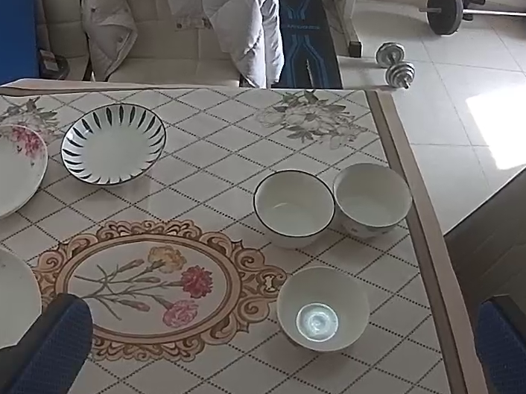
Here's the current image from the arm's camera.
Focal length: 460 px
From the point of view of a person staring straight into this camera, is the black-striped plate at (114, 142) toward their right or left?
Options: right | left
right
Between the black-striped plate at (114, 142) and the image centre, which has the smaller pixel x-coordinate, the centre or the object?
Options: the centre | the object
the object
